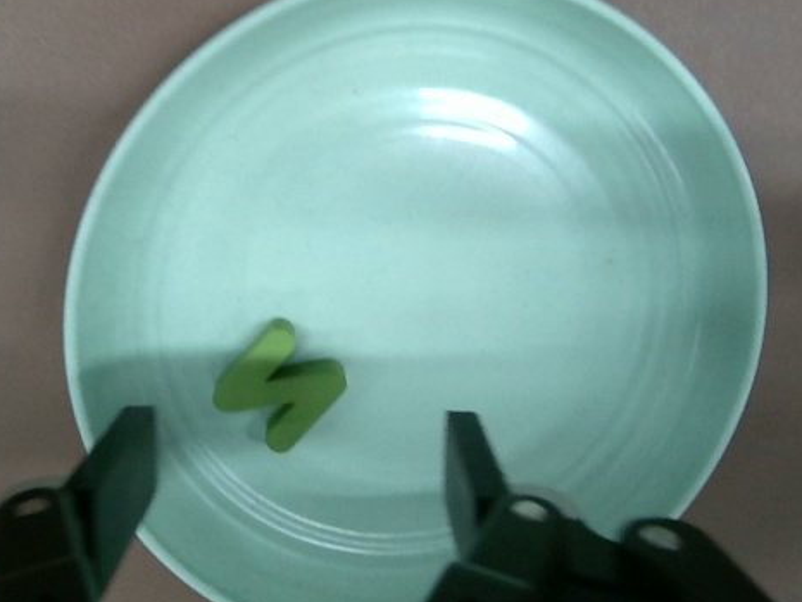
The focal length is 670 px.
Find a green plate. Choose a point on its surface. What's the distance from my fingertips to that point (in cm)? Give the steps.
Where the fingertips would meet: at (299, 456), depth ≈ 16.4 cm
Green plate: at (645, 94), depth ≈ 18.8 cm
Ahead = object depth − fingertip depth = 18.8 − 16.4 = 2.4 cm
Right of the fingertips ≈ 9.6 cm
Down from the fingertips ≈ -9.3 cm
Total distance = √(ahead² + right² + down²) = √(2.4² + 9.6² + (-9.3)²) = 13.6 cm
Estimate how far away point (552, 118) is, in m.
0.199
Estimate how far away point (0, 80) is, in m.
0.183
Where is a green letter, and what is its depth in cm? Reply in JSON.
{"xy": [280, 387], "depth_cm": 19.4}
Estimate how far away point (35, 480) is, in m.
0.203
